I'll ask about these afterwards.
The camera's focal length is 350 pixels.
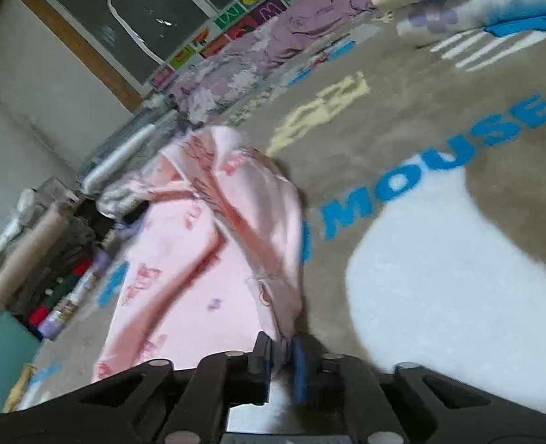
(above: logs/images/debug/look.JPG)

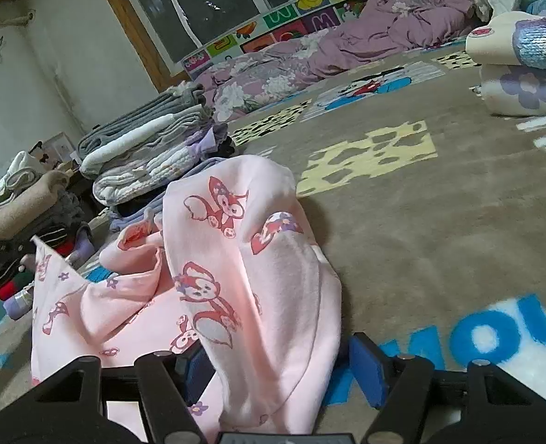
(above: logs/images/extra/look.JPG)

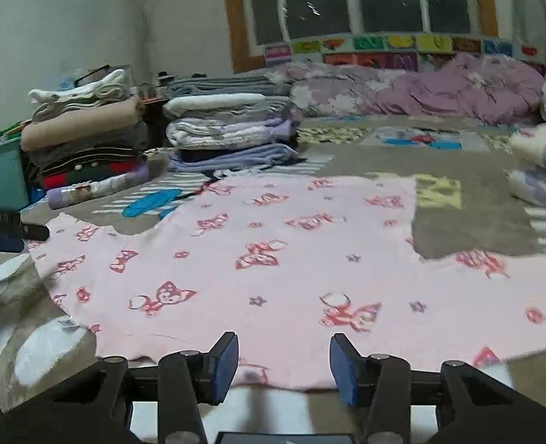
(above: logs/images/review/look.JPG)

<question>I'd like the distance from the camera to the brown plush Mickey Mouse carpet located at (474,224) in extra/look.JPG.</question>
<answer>0.166 meters</answer>
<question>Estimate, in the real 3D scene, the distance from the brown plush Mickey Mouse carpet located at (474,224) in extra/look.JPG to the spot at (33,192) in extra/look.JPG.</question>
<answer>0.604 meters</answer>
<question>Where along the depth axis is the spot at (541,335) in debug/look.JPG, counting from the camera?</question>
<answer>0.072 meters</answer>
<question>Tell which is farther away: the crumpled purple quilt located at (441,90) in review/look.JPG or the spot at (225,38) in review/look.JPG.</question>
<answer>The spot at (225,38) in review/look.JPG</answer>
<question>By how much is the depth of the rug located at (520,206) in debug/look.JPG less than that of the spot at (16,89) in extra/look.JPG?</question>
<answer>1.581 meters</answer>
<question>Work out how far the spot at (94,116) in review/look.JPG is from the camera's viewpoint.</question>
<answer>0.562 meters</answer>
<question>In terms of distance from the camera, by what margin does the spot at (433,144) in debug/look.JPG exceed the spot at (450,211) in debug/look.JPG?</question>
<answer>0.042 meters</answer>
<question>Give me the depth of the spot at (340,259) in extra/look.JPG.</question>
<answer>0.200 meters</answer>
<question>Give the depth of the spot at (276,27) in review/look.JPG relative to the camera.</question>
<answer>1.788 meters</answer>
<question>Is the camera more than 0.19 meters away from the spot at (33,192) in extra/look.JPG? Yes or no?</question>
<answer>Yes</answer>
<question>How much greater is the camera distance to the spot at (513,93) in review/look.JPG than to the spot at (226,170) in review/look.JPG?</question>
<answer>0.450 meters</answer>
